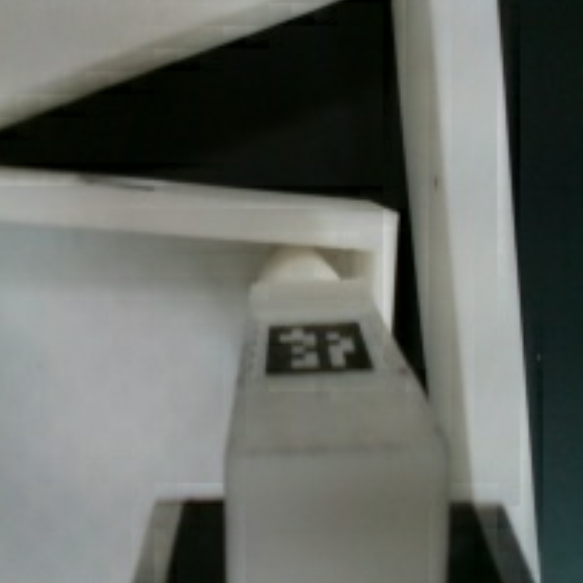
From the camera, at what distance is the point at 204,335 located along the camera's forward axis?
0.511ft

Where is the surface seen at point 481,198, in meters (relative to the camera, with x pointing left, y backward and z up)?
(-0.056, -0.133, 0.015)

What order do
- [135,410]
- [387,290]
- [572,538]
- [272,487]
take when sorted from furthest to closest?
[572,538] → [135,410] → [387,290] → [272,487]

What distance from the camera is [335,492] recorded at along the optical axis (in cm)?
6.2

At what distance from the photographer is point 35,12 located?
4.51 inches

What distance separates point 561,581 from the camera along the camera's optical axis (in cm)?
18.1

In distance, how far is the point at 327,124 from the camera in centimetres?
15.4

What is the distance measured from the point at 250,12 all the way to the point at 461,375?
3.43 inches

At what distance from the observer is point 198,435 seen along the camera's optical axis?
15.9 cm

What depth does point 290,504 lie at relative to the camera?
0.203 ft

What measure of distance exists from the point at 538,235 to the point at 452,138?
0.059 metres

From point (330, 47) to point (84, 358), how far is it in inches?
3.97

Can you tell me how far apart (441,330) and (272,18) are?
0.261 feet

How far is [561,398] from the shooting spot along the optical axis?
17.4 cm

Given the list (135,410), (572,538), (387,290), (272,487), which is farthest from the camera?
(572,538)

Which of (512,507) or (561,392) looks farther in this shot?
(561,392)

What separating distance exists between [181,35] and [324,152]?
55 millimetres

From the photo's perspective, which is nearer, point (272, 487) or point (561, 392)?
point (272, 487)

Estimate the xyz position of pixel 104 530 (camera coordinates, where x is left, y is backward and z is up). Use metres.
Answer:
(0.065, -0.158, -0.047)

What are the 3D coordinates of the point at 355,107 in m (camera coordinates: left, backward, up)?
(-0.022, -0.155, 0.036)

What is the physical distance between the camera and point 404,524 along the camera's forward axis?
2.48 inches
